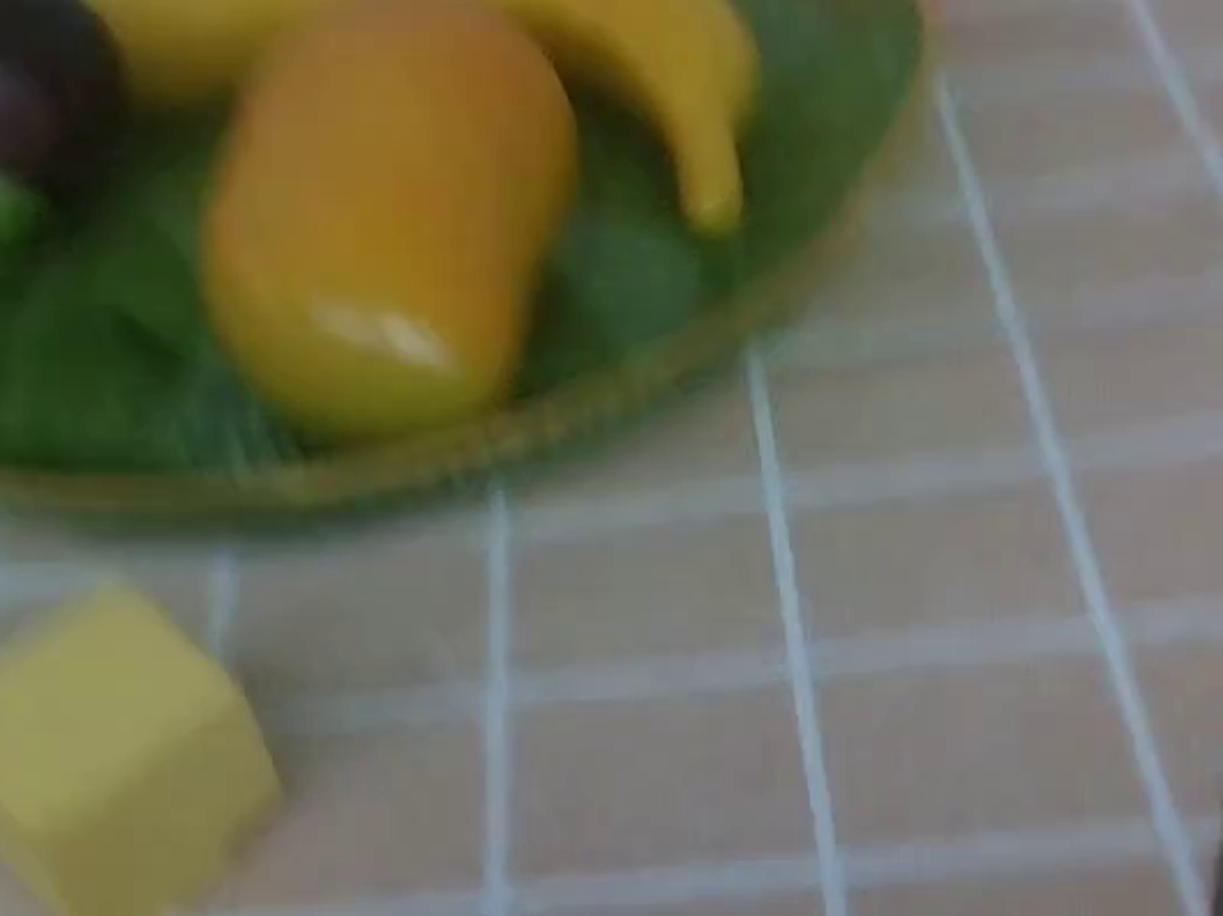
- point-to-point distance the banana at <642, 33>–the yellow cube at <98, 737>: 193 mm
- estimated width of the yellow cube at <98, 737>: 39 mm
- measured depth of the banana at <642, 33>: 426 mm
